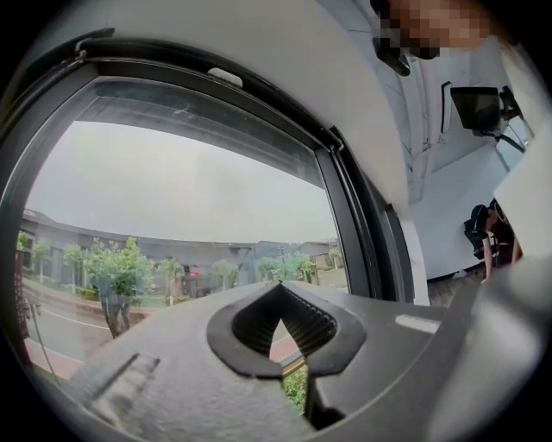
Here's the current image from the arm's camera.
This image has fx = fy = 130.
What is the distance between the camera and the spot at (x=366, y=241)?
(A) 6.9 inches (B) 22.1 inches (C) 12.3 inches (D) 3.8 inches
C
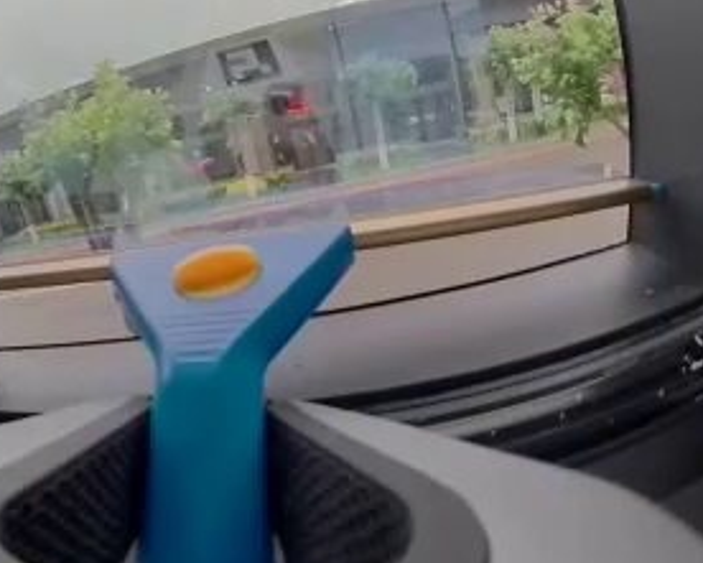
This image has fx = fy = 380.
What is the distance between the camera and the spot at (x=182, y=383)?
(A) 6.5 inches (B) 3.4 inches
B
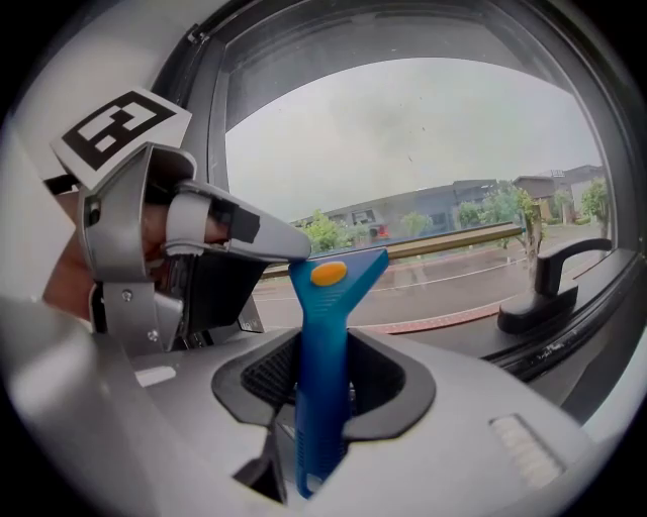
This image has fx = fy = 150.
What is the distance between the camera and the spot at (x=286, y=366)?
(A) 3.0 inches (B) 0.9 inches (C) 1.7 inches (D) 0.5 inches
A
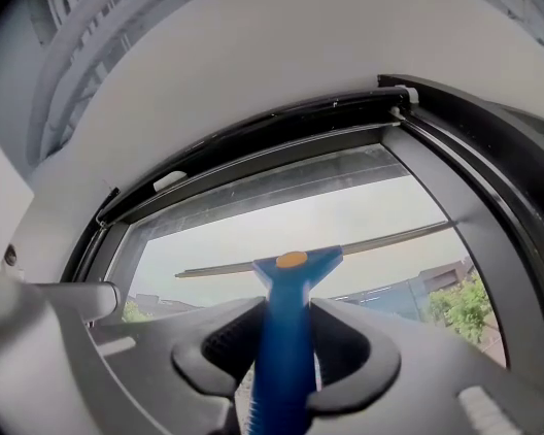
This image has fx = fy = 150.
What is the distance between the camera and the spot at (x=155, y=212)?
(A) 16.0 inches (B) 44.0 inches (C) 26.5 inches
A
